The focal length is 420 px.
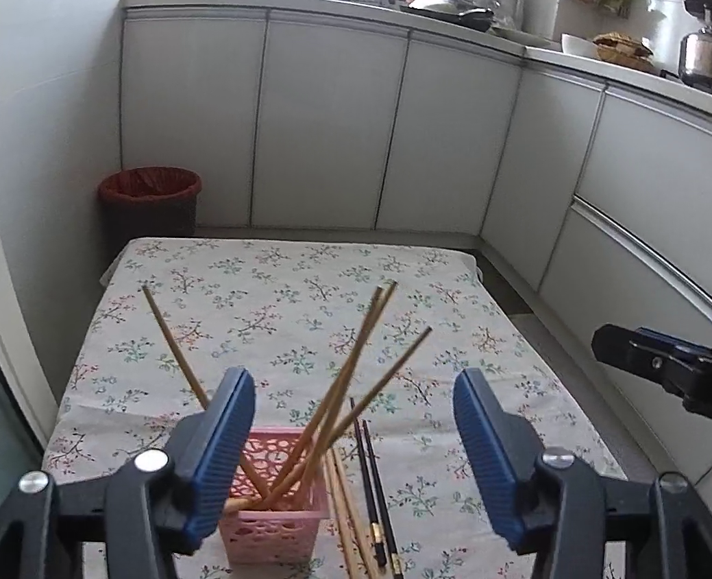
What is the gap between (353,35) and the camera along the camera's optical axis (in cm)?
99.6

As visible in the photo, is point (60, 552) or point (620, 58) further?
point (620, 58)

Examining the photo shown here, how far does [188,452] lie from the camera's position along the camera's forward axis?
86 mm

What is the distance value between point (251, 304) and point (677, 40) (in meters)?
1.64

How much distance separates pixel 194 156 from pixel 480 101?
87.3cm

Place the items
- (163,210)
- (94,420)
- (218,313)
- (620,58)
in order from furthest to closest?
(620,58), (163,210), (218,313), (94,420)

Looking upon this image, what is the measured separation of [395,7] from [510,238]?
91.2cm

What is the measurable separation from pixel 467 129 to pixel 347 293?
2.864 feet

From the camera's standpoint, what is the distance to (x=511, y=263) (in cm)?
130.4

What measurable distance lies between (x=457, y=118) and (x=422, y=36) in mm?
282

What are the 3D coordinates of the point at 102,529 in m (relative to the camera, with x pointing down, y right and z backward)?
(0.052, -0.054, -0.067)

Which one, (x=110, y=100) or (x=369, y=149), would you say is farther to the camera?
(x=369, y=149)

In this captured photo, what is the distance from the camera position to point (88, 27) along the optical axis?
0.62 meters

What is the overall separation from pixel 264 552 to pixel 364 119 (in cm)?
111.6

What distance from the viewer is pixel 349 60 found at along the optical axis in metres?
1.04

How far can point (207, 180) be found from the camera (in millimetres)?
1132

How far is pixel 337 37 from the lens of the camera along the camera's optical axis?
0.99 meters

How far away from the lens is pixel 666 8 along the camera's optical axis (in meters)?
0.97

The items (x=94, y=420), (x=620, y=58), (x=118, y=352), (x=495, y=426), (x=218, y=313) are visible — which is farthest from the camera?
(x=620, y=58)

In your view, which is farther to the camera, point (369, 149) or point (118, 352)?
point (369, 149)

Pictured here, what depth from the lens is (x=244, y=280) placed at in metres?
0.60

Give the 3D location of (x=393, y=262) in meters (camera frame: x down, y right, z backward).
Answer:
(-0.046, 0.064, -0.718)

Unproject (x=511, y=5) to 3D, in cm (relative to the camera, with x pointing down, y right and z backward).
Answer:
(-115.7, 64.6, -136.3)
